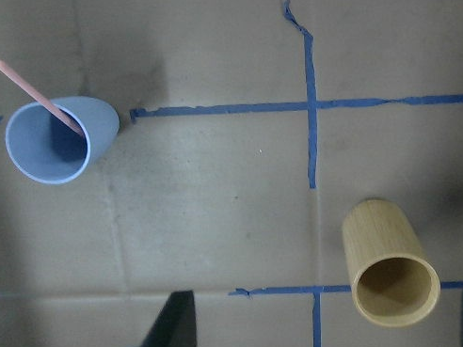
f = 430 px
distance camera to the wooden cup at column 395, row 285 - 47 centimetres.
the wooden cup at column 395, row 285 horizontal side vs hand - Right.
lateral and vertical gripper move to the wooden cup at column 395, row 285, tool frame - 10 centimetres right / 12 centimetres down.
